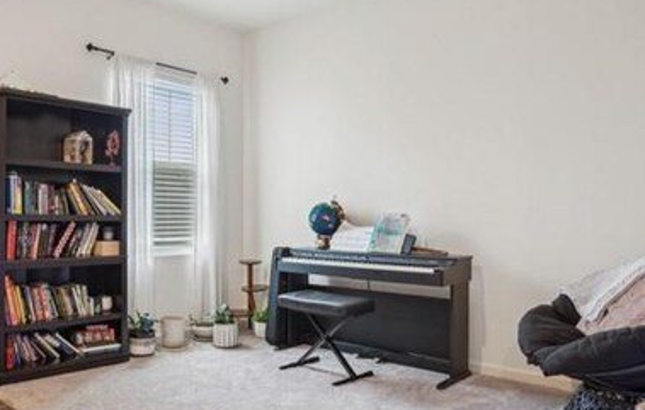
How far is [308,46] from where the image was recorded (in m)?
4.67

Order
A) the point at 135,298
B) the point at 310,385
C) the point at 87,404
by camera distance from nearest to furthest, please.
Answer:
the point at 87,404
the point at 310,385
the point at 135,298

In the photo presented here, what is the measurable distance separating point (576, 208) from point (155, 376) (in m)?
2.70

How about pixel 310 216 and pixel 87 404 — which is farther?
pixel 310 216

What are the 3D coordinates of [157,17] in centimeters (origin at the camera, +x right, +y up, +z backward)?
(-134, 151, -434)

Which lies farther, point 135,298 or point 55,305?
point 135,298

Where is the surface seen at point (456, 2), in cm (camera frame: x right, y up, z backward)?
(88, 135, -387)

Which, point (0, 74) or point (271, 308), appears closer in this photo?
point (0, 74)

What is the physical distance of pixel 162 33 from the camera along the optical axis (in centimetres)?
438

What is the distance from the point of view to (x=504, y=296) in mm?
3646

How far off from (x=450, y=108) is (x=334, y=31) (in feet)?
4.02

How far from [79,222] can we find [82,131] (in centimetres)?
62

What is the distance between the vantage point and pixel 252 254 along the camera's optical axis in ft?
16.5

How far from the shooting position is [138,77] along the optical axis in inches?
163

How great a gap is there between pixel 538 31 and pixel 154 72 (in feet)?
8.89

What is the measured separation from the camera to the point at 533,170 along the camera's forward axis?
3.56 meters

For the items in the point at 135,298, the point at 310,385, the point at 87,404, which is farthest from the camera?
the point at 135,298

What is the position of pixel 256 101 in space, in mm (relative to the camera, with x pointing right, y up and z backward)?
(-623, 948, -5032)

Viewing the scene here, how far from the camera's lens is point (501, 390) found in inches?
131

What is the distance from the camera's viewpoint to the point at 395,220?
3945 millimetres

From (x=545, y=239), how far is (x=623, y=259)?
412 mm

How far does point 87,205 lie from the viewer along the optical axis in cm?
356

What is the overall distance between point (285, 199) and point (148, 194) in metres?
1.20
